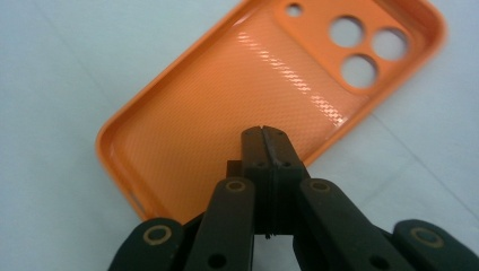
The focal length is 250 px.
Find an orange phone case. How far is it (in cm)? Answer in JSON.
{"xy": [257, 76], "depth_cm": 11.9}
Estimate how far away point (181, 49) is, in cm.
12.6
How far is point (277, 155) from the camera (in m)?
0.08
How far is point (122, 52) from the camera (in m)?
0.13
